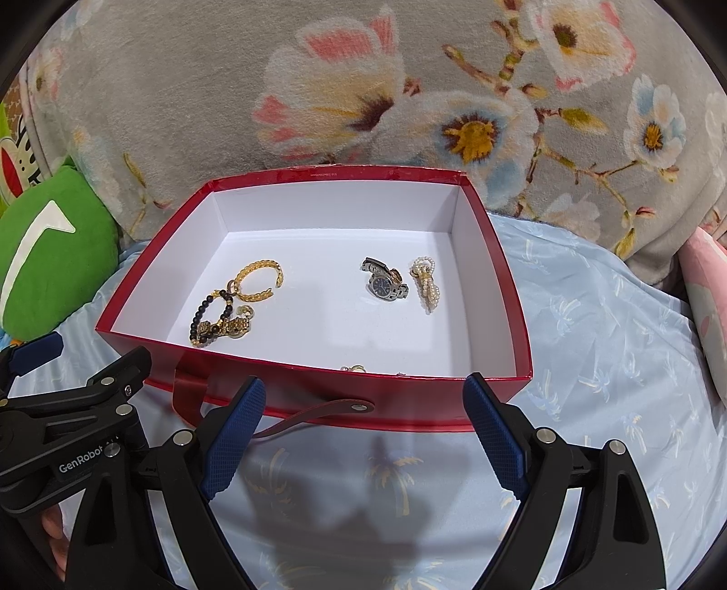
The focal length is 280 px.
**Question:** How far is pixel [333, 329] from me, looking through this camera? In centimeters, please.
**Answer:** 26 centimeters.

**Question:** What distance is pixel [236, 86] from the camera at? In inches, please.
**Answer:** 9 inches.

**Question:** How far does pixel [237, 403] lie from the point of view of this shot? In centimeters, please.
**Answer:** 8 centimeters.

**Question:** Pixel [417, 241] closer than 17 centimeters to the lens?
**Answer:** No.

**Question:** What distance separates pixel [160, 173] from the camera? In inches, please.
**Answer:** 12 inches.

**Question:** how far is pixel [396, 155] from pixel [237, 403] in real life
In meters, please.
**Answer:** 0.33 meters.

